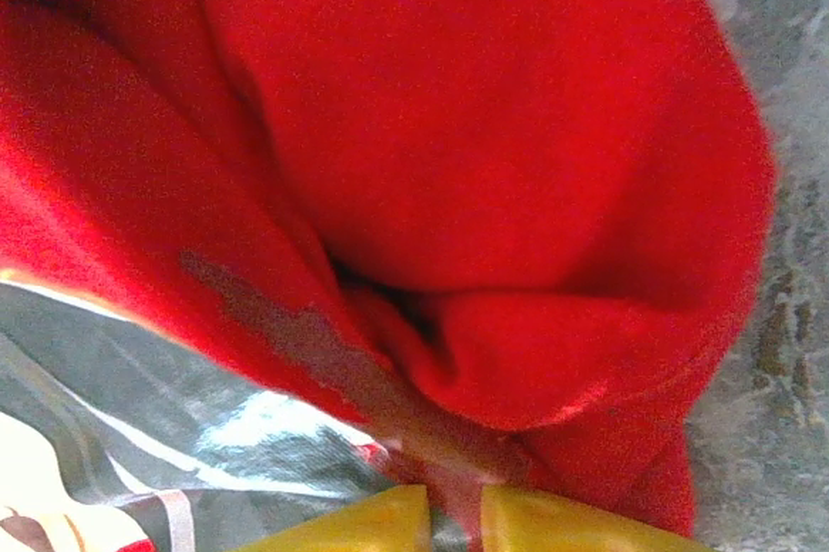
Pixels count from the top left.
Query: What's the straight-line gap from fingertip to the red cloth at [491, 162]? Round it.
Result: The red cloth at [491, 162] is 6 cm away.
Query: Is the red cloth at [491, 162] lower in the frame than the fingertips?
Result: No.
